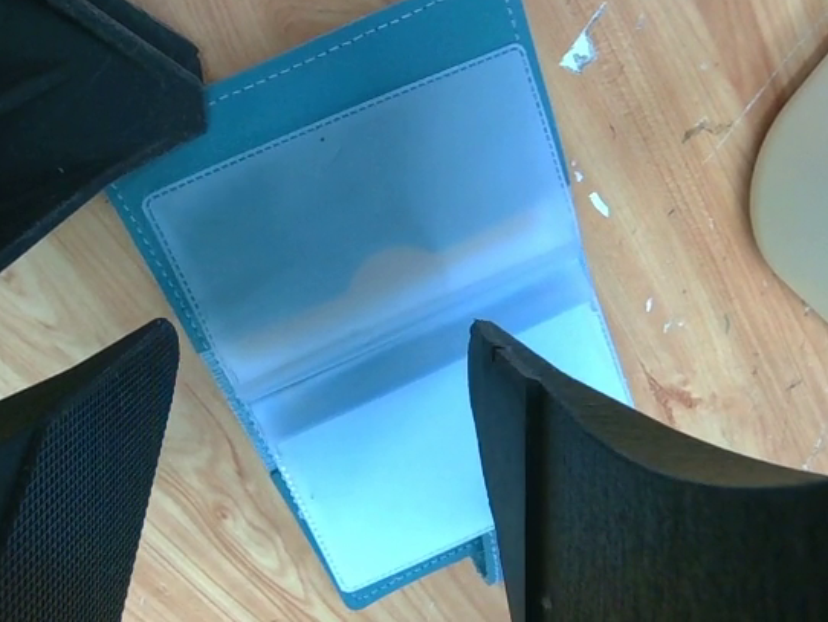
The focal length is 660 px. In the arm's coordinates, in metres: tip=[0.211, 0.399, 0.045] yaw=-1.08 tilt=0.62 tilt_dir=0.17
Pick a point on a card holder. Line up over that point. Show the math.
Card holder: at (352, 225)
Going straight down, the gripper lands at: (312, 315)
Error right in the picture ≈ 0.010 m
Error up in the picture ≈ 0.022 m
Picture right, in the arm's axes = (cos(yaw), sin(yaw)) = (cos(-1.08), sin(-1.08)) = (0.471, -0.882)
Picture up, in the arm's axes = (-sin(yaw), cos(yaw)) = (0.882, 0.471)
Move = error right × picture right + error up × picture up = 0.010 × (0.471, -0.882) + 0.022 × (0.882, 0.471) = (0.024, 0.002) m
New position = tip + move = (0.211, 0.399) + (0.024, 0.002) = (0.235, 0.401) m
Length of the move = √(0.024² + 0.002²) = 0.024 m
Lined up before moving (within 0.02 m)? 0.024 ≥ 0.02, so no
